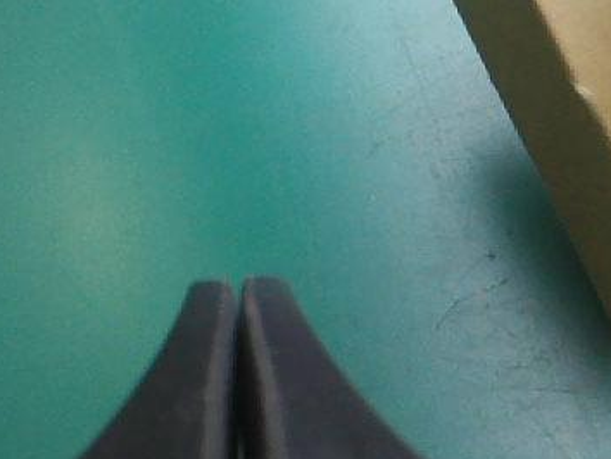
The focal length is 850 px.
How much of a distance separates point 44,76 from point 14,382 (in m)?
0.181

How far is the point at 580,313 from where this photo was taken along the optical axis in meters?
0.383

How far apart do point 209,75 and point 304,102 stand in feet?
0.197

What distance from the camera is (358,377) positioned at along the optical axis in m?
0.391

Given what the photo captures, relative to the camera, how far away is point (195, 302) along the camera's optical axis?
109mm

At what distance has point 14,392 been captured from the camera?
1.385ft

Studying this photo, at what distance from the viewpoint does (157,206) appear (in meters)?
0.444

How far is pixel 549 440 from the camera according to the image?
0.367m

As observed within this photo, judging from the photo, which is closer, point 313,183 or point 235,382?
point 235,382

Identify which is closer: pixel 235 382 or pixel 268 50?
pixel 235 382

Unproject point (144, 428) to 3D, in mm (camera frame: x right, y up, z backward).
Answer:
(-15, -19, -82)

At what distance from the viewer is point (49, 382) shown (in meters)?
0.420

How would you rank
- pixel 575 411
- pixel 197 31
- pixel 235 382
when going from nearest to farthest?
pixel 235 382, pixel 575 411, pixel 197 31

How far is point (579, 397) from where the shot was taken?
1.215 feet

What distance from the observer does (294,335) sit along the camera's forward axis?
0.101 metres

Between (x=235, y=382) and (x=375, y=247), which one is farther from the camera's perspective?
(x=375, y=247)

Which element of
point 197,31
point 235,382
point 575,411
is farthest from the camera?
point 197,31

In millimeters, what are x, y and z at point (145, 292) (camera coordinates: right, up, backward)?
(-79, -31, -427)

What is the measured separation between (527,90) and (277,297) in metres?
0.232

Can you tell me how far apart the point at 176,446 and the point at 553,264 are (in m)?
0.335

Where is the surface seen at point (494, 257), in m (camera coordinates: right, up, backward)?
(0.084, -0.012, -0.398)

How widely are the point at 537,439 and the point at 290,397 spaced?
0.302m

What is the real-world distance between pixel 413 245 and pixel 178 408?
12.93 inches
